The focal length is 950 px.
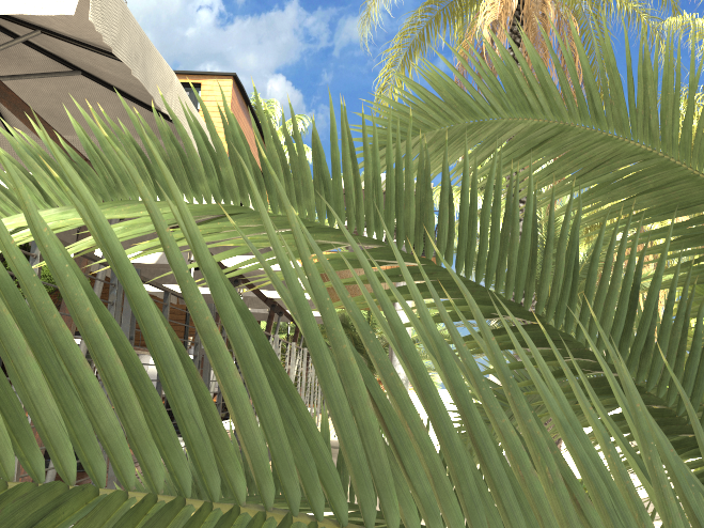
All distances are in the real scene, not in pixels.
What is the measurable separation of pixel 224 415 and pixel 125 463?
11677mm

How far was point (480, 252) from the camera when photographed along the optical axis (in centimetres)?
157

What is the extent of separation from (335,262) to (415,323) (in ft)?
2.06

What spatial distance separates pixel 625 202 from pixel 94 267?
370 inches

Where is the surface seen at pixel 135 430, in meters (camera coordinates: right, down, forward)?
(-0.14, 0.10, 0.59)

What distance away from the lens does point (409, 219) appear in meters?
1.60

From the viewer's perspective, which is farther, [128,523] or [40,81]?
[40,81]

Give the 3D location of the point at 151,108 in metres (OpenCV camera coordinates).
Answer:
(-1.06, -0.82, 4.92)

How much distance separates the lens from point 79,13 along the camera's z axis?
11.8 feet

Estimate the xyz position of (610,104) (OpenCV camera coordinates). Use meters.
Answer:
(0.63, -0.39, 2.33)

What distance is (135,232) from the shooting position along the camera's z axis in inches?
60.6

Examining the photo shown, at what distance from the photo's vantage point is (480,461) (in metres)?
0.70

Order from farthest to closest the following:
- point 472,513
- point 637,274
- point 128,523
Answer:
point 637,274 > point 472,513 > point 128,523

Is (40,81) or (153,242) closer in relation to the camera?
(153,242)

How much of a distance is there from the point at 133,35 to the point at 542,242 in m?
15.5

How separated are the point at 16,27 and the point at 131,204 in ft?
9.94

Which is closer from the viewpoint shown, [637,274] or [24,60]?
[637,274]

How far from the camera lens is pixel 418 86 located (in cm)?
283

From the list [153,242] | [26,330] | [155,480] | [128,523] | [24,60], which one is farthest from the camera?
[24,60]

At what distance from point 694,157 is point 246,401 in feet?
5.76

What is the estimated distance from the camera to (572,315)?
1.51m

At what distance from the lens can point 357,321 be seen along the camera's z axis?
0.76m

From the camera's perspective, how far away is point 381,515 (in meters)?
1.88
